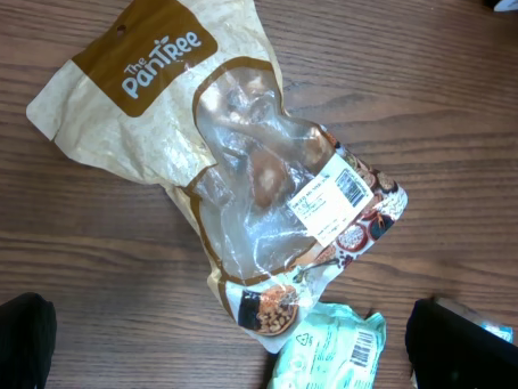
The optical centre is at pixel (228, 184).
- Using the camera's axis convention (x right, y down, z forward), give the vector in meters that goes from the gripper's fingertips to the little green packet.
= [0.075, 0.080, 0.163]
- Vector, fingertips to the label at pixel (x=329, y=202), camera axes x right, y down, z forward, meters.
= [0.065, -0.022, 0.137]
